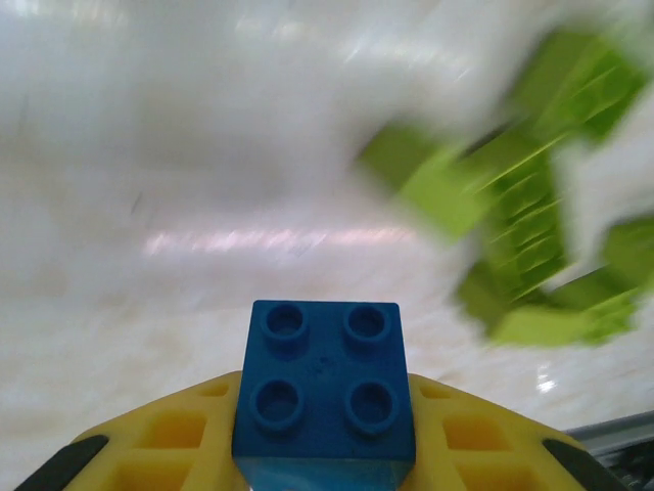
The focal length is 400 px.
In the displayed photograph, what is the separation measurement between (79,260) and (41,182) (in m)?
0.028

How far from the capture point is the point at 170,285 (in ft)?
0.477

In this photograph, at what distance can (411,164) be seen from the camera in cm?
11.7

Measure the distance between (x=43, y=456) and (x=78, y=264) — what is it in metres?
0.101

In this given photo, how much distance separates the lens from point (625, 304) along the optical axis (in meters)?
0.201

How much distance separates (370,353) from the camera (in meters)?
0.080

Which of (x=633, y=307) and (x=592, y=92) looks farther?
(x=633, y=307)

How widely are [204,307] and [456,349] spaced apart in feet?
0.443

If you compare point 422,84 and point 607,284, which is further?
point 607,284

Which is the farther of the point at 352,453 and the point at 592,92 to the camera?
the point at 592,92

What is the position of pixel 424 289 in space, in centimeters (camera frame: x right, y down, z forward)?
(4.8, 1.9, 18.4)

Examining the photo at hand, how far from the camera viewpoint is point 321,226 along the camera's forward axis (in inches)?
5.93

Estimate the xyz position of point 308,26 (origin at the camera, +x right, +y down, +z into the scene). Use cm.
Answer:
(-0.3, -6.4, 11.5)

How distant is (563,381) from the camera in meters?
0.267

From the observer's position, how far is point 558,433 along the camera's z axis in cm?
6.7

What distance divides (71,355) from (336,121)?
0.129 metres

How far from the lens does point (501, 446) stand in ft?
0.222

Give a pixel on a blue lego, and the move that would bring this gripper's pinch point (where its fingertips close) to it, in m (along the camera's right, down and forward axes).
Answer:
[324,384], offset (0.000, -0.009, -0.018)
